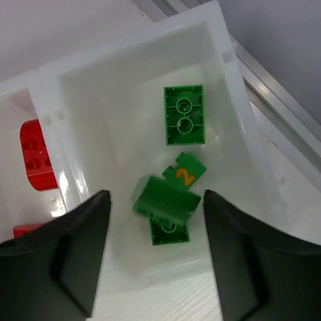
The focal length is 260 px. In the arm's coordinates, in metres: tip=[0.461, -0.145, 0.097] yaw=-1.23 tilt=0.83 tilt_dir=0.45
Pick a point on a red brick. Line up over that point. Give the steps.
Red brick: at (37, 156)
Going straight down, the gripper lands at: (166, 183)
Error right in the image ≈ -0.103 m
Error up in the image ≈ 0.022 m
Image right, in the arm's axes = (cos(yaw), sin(yaw)) = (cos(-1.23), sin(-1.23)) = (0.334, -0.942)
Image up, in the arm's axes = (-sin(yaw), cos(yaw)) = (0.942, 0.334)
Move = error right × image right + error up × image up = -0.103 × (0.334, -0.942) + 0.022 × (0.942, 0.334) = (-0.014, 0.104) m
Goal = tip + move = (0.461, -0.145) + (-0.014, 0.104) = (0.447, -0.041) m
Length of the move = √((-0.014)² + 0.104²) = 0.105 m
Already lined up (within 0.02 m)? 0.105 ≥ 0.02, so no
